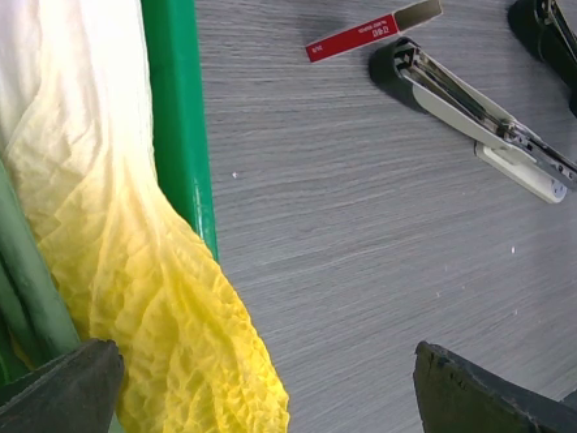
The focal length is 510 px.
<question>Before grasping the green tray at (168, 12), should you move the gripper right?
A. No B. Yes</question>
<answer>A</answer>
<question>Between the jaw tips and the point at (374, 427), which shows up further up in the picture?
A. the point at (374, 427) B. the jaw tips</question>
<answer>B</answer>
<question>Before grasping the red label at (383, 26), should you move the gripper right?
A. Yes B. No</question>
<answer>A</answer>
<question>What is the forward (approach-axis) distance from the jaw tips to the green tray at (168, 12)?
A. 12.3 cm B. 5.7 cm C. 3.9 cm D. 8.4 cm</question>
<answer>A</answer>
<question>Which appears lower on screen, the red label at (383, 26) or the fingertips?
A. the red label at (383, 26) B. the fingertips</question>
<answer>B</answer>
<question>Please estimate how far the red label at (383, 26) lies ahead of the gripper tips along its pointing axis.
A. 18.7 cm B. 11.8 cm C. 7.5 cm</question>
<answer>A</answer>
